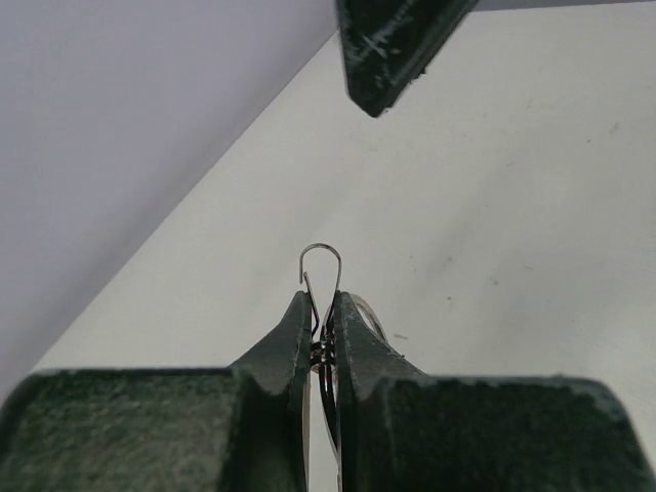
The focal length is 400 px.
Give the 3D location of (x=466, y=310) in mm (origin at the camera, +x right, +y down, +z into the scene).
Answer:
(123, 53, 356)

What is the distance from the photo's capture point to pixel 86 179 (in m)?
0.593

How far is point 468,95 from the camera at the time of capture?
508mm

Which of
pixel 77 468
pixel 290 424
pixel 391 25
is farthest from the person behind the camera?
pixel 391 25

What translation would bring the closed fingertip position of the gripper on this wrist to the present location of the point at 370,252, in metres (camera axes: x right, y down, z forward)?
(0.046, -0.015, 0.289)

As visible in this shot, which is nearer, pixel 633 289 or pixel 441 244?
pixel 633 289

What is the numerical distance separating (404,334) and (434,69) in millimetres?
400

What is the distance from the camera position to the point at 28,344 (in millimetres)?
612

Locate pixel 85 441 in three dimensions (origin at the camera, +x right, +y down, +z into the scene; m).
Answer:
(-0.019, 0.015, 0.031)

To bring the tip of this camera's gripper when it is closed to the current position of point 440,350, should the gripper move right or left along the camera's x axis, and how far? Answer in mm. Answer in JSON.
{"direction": "right", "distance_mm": 97}

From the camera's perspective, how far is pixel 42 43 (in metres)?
0.508

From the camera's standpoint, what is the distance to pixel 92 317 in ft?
1.980

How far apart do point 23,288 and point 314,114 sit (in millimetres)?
509

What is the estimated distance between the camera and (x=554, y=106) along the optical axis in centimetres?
43.8

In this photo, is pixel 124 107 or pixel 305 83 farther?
pixel 305 83

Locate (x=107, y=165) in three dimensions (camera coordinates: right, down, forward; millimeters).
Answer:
(-337, -129, 606)

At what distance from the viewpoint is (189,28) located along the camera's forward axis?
621 mm

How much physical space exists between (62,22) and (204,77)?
203 millimetres

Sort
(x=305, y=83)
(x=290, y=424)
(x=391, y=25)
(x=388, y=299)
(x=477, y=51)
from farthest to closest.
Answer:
(x=305, y=83)
(x=477, y=51)
(x=388, y=299)
(x=391, y=25)
(x=290, y=424)

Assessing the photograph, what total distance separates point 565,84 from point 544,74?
3.3 cm

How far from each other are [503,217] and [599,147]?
115mm

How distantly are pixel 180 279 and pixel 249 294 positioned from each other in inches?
5.29

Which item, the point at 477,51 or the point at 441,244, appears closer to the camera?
the point at 441,244

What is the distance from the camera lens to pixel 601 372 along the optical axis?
0.287 metres

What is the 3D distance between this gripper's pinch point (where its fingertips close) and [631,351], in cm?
26.3

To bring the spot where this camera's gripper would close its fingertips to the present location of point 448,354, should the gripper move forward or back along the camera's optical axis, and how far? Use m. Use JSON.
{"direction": "forward", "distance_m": 0.193}

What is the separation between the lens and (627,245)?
32.6 centimetres
